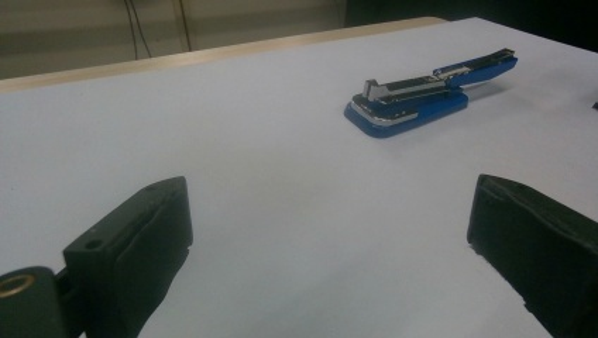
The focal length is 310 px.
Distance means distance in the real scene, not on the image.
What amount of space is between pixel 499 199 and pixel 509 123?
28.4 cm

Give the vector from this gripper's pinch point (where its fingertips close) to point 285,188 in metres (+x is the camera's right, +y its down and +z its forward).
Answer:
(-0.020, 0.006, 0.113)

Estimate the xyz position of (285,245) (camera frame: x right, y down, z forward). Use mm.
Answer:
(-9, 47, 189)

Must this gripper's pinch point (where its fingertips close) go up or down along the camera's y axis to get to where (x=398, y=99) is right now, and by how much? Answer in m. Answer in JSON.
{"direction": "up", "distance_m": 0.072}

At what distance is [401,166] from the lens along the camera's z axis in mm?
249

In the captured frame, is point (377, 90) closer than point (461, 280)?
No

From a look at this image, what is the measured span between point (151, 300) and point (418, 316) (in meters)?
0.139

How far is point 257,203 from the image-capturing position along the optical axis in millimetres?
214

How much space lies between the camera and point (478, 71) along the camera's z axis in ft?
1.061

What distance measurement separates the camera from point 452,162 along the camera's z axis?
0.839 feet

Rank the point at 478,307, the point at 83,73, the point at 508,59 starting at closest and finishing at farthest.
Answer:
the point at 478,307, the point at 508,59, the point at 83,73

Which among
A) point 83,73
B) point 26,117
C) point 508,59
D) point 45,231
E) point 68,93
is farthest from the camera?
point 83,73

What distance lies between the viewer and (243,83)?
1.138ft

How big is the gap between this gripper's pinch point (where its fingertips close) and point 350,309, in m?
0.083

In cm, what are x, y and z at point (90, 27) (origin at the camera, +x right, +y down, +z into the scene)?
(-78.8, -53.7, 114.7)

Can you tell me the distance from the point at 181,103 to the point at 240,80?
0.248 ft

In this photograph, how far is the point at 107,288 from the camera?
5.9 centimetres

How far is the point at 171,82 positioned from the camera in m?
0.343

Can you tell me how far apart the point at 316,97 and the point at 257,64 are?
10.9cm

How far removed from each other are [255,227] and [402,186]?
114mm

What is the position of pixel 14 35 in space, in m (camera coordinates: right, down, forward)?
(-0.977, -0.459, 1.047)

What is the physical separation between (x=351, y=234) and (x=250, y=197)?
75 millimetres

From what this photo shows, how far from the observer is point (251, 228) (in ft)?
0.648

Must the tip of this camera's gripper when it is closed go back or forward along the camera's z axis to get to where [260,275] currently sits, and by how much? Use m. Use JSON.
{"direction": "forward", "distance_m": 0.060}

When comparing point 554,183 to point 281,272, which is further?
point 554,183

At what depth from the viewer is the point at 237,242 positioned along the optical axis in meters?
0.189

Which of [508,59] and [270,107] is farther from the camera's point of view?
[508,59]
